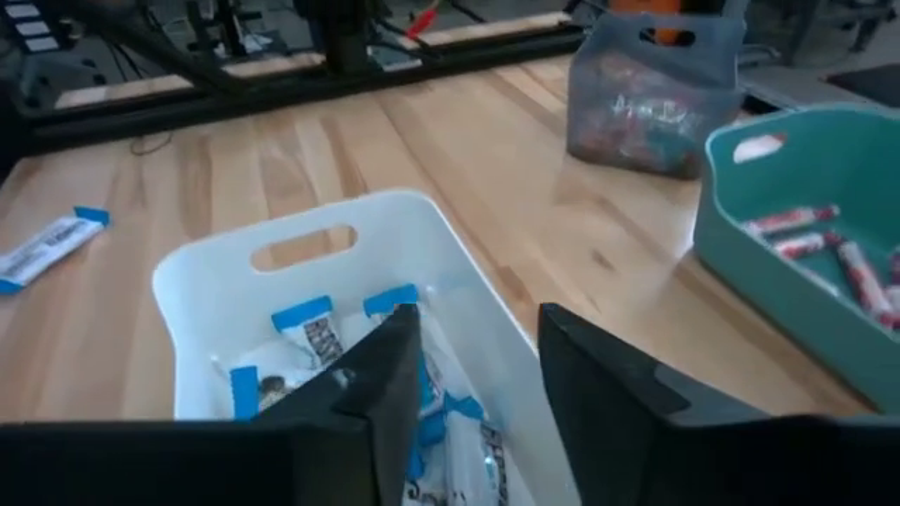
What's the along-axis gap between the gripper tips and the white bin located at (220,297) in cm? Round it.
Around 12 cm forward.
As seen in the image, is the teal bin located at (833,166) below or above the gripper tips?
In the image, the teal bin located at (833,166) is above the gripper tips.
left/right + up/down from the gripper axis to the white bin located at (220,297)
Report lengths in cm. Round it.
Move the gripper 13 cm left and 5 cm down.
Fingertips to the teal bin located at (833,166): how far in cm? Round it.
Something like 34 cm.
